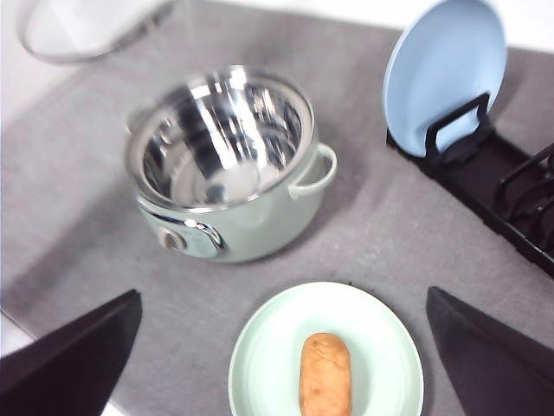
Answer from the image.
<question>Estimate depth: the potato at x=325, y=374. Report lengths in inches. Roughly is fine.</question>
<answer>15</answer>
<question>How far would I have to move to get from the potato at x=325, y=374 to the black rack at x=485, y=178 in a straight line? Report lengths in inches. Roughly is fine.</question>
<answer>13</answer>
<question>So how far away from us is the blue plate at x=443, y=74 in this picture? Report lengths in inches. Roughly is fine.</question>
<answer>21</answer>
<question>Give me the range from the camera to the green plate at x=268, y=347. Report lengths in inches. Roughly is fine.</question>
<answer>18</answer>
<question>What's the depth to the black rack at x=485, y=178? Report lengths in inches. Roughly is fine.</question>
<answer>21</answer>
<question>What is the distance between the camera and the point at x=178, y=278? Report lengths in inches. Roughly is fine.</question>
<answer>21</answer>
